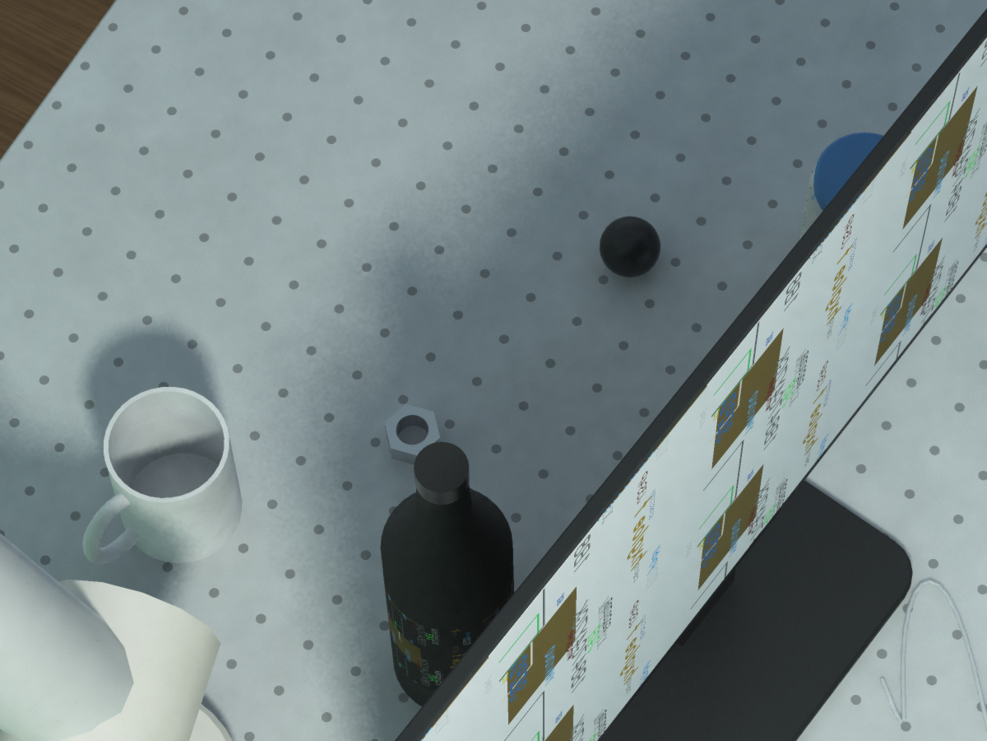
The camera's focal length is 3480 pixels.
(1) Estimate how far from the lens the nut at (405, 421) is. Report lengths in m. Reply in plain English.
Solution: The estimated depth of the nut at (405, 421) from the camera is 2.22m.
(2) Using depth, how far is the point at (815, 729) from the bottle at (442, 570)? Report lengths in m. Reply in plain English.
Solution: The real-world distance between the point at (815, 729) and the bottle at (442, 570) is approximately 0.31m.
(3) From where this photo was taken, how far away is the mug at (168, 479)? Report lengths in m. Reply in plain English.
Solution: The mug at (168, 479) has a depth from the camera of 2.21m.
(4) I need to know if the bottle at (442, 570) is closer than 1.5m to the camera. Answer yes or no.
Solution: no
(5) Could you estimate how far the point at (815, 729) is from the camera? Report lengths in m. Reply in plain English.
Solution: The scene depth at the point at (815, 729) is 2.14m.
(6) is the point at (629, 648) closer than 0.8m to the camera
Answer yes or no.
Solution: no
